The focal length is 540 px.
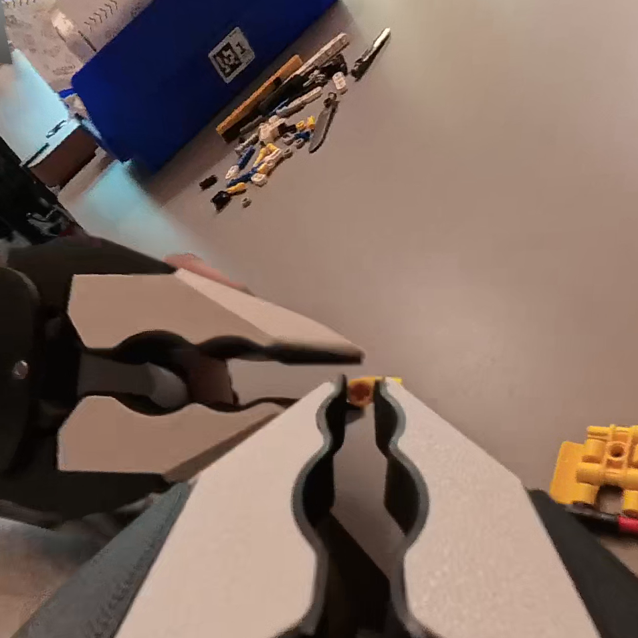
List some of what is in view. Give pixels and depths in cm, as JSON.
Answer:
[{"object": "blue bin", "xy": [207, 45], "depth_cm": 58.9}, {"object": "yellow sub-assembly", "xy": [620, 472], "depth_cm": 16.3}]

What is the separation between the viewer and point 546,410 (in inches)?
7.95

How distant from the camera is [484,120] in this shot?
1.166 ft

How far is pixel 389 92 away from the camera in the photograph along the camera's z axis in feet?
1.463

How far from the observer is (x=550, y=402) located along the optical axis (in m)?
0.204

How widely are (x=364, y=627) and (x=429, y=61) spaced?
399mm

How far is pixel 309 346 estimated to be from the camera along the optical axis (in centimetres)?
15.8

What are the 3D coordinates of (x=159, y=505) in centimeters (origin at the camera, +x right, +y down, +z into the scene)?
(-2.6, 3.2, 8.7)

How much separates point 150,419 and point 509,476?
0.382 feet

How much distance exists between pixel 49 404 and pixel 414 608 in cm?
16.3

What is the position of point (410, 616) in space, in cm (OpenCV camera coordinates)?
(1.2, 4.0, 6.4)

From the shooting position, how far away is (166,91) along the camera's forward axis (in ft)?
1.921

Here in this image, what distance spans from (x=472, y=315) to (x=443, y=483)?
175 millimetres

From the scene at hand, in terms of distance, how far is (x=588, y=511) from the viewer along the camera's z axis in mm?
162

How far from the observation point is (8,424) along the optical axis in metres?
0.184
